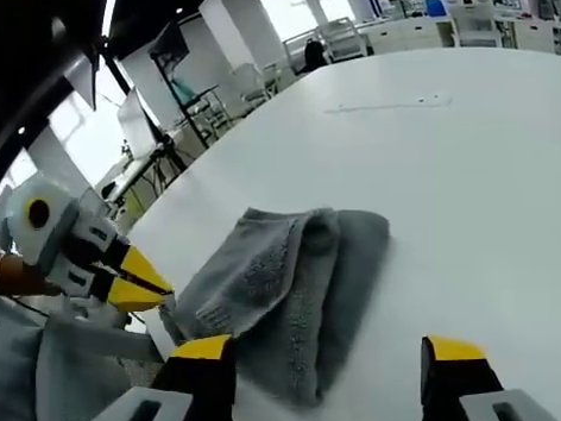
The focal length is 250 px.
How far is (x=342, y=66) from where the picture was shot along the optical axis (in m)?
0.959

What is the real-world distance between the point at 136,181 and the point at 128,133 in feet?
1.080

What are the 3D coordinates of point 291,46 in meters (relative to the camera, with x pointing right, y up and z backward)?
(0.059, 2.111, -2.753)

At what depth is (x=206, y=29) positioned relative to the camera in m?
4.125

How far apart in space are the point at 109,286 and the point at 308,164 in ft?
1.120

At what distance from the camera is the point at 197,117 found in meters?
2.316

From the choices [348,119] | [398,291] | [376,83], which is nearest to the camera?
[398,291]

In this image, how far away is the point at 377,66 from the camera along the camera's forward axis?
737mm

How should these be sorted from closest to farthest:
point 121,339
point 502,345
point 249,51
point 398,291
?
1. point 502,345
2. point 398,291
3. point 121,339
4. point 249,51

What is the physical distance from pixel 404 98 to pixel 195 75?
5.011 metres

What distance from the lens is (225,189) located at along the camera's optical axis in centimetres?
51.1

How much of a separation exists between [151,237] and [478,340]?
644 mm

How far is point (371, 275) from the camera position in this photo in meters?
0.209

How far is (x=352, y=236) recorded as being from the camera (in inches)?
8.76

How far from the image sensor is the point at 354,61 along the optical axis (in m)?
0.949

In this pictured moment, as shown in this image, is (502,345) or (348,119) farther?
(348,119)

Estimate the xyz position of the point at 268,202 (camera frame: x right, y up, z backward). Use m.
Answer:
(-0.019, 0.012, -0.389)

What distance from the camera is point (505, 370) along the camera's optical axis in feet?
0.300

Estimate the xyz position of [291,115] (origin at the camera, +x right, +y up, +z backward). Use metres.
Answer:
(0.025, 0.265, -0.670)

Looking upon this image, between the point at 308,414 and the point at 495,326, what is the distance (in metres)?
0.160

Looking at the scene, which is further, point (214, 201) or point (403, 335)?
point (214, 201)

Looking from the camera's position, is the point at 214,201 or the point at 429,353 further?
the point at 214,201

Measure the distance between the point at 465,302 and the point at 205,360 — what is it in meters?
0.185
